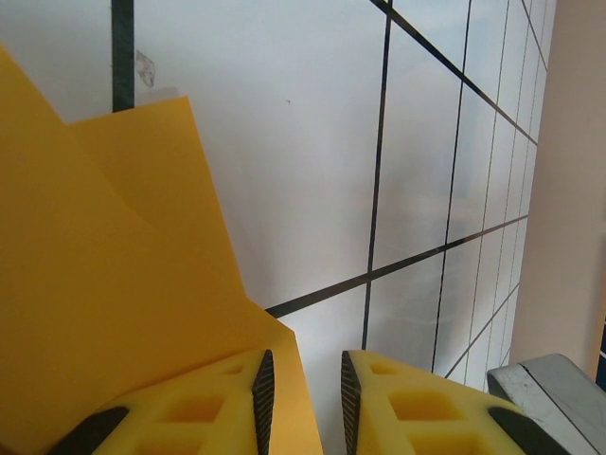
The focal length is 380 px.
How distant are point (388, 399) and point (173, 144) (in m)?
0.063

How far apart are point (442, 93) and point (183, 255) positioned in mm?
169

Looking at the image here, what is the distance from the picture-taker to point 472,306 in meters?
0.312

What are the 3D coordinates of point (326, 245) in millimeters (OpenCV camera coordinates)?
(8, 5, 122)

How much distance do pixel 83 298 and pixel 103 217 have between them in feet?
0.044

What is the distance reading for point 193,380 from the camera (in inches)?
2.92

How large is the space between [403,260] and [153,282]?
0.132 m

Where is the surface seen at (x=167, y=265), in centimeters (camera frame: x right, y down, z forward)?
(-2.6, 0.7, 7.1)

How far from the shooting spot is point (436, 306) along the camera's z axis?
0.230 m

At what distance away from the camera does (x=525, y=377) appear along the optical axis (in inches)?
4.30

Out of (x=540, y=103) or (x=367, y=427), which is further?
(x=540, y=103)

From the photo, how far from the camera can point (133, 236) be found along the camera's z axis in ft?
0.216

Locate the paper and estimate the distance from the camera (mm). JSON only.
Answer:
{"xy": [114, 284], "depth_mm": 64}

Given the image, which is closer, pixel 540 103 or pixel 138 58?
pixel 138 58

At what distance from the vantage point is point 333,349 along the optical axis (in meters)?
0.135

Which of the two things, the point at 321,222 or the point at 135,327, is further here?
the point at 321,222

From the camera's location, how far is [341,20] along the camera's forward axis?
113 mm

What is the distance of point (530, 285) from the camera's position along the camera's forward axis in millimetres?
600
